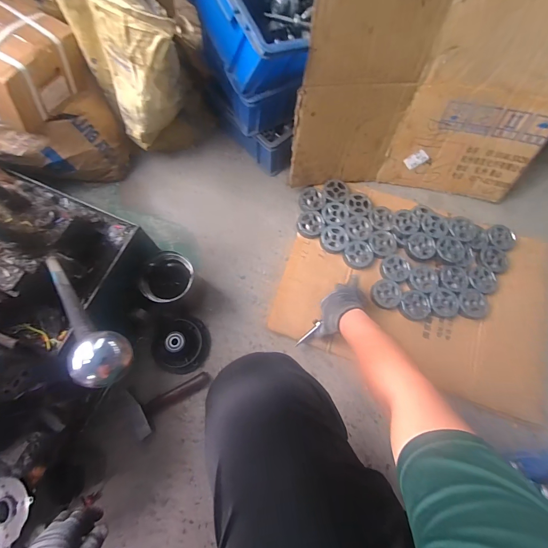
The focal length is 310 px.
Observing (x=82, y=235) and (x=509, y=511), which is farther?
(x=82, y=235)

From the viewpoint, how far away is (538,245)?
0.917 meters

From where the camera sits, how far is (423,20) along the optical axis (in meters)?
0.635

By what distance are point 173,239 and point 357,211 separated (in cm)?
54.6

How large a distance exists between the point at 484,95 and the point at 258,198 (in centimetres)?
63.7

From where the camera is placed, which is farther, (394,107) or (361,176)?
(361,176)

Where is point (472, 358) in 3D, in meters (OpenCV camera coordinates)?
(0.530, 0.226, 0.840)

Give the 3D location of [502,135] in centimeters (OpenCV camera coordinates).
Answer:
(60.7, -36.8, 81.9)

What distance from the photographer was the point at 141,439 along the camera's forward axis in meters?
0.741

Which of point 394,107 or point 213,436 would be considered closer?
point 213,436

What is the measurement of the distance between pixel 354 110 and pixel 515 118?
40.8 centimetres

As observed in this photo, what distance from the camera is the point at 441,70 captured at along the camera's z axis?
721mm

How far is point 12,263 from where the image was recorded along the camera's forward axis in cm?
51.0

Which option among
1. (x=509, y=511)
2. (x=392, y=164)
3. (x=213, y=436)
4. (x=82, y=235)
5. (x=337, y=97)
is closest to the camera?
(x=509, y=511)

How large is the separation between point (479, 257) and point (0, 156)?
4.286ft

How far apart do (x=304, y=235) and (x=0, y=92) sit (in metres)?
0.750

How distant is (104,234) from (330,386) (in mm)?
640

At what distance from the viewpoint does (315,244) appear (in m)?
0.904

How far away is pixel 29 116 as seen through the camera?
0.709 meters

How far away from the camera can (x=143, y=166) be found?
978mm

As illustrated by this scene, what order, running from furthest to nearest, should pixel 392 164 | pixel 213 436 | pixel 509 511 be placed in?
pixel 392 164 → pixel 213 436 → pixel 509 511

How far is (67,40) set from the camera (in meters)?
0.716

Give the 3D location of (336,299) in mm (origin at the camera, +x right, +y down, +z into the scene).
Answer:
(148, 60, 738)
